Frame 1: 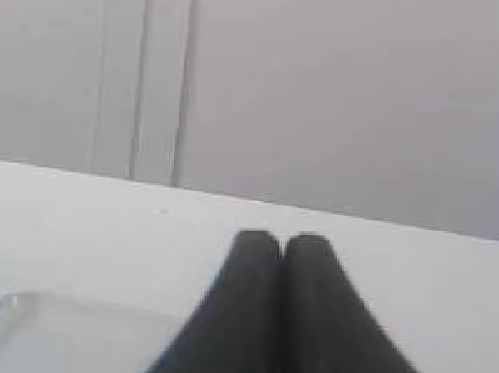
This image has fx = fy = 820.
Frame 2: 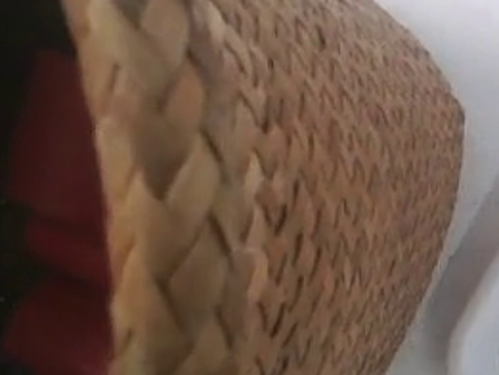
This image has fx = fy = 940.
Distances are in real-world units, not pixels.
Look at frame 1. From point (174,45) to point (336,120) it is 0.223 m.
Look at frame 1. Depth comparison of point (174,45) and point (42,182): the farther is point (174,45).
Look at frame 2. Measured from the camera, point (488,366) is 0.309 m away.
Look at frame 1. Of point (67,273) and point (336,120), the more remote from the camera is point (336,120).
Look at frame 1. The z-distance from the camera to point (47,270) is 0.612 m.
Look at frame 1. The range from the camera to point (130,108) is 1.056 m.
